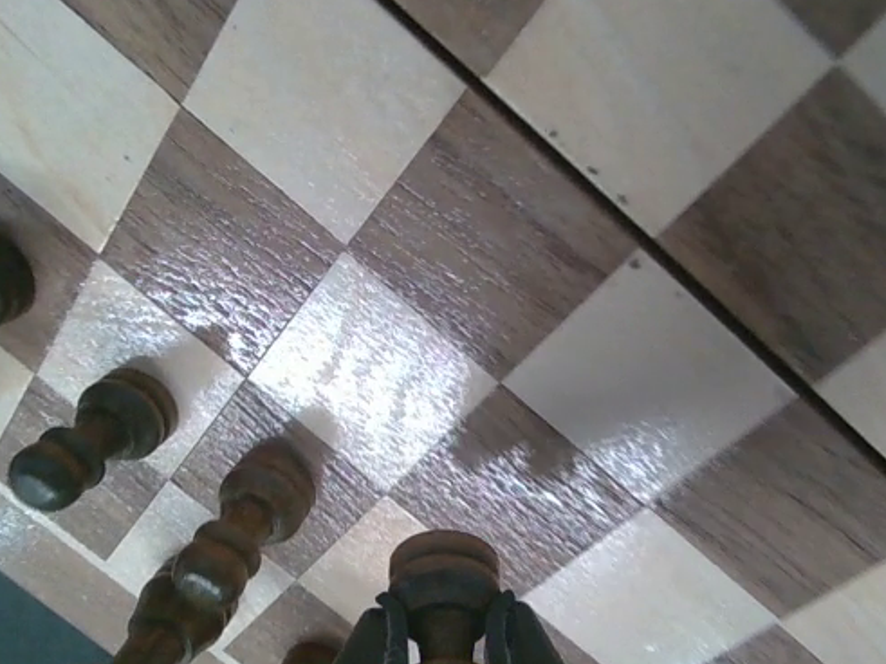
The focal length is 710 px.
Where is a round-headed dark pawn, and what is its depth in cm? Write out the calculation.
Pixel: (129, 414)
Edges: (17, 493), (165, 387)
Apparent size = sqrt((165 - 17)^2 + (493 - 387)^2) = 182 px
Real size: about 2.9 cm
Distance from the camera = focal length * real size / apparent size = 710 * 2.9 / 182 = 11.3 cm
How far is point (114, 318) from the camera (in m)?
0.118
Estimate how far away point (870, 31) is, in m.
0.078
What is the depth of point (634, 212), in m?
0.092
